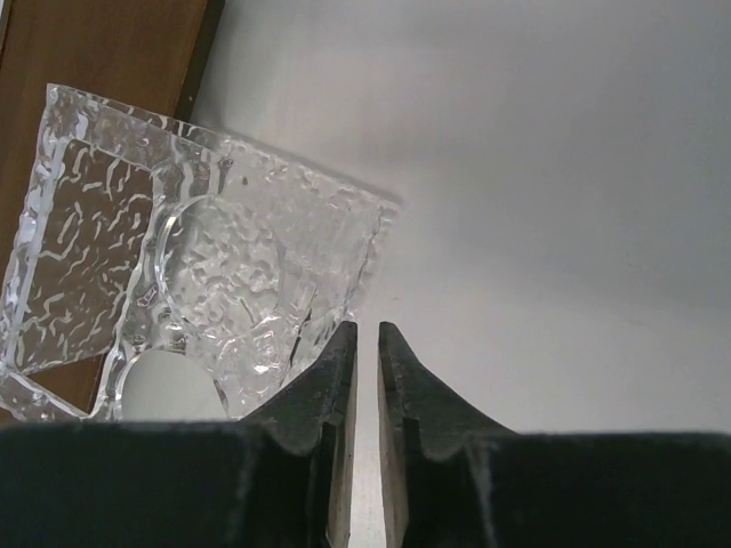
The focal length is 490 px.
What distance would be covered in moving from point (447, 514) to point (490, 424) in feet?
0.121

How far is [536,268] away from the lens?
0.177m

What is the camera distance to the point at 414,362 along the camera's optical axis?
0.108 m

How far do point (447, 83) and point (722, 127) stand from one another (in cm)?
9.2

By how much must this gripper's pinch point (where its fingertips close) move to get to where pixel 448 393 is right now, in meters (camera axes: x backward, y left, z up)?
(0.058, -0.015, -0.005)

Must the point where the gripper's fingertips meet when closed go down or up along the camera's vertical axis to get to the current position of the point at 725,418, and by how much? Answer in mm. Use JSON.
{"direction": "down", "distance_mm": 32}

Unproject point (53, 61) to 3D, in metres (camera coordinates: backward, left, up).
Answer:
(-0.208, 0.132, 0.090)

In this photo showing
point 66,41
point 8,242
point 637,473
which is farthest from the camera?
point 8,242

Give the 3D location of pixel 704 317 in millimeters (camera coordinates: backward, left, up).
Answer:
(-162, -113, -15)

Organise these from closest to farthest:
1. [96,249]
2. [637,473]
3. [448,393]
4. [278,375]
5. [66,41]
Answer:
[637,473] < [448,393] < [278,375] < [96,249] < [66,41]

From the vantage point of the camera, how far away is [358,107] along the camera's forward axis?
0.193 meters

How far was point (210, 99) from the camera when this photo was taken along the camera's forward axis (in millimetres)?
213

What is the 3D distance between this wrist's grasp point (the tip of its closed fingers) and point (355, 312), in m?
0.051

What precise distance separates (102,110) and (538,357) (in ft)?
0.531

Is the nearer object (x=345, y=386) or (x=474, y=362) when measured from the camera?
(x=345, y=386)

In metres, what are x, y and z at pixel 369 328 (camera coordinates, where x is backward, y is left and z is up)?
(-0.200, -0.002, -0.022)

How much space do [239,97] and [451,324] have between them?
0.130m

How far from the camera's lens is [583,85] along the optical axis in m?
0.167

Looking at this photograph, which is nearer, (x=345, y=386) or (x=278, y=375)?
(x=345, y=386)

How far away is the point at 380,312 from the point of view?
19.8 centimetres

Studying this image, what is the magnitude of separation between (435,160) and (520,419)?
0.337ft

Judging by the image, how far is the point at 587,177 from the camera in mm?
169

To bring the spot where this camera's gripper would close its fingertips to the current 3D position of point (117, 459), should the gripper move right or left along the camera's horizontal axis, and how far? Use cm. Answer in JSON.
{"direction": "left", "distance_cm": 1.7}

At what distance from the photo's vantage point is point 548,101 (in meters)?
0.171

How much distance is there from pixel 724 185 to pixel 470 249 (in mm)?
85

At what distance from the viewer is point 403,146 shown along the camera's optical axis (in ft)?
0.620

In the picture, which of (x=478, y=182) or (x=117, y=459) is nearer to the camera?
(x=117, y=459)
